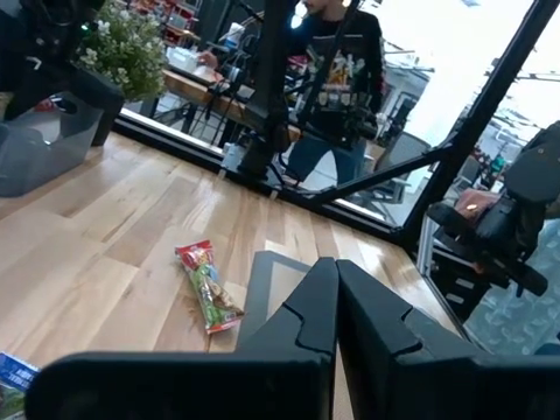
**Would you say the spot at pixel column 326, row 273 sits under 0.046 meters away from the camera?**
No.

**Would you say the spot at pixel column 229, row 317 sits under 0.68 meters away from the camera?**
Yes.

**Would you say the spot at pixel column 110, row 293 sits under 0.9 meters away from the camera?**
Yes.

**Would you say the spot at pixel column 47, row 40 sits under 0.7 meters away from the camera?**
Yes.

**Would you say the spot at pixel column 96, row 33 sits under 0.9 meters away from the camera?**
Yes.

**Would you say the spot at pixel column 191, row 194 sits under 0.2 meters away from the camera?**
No.

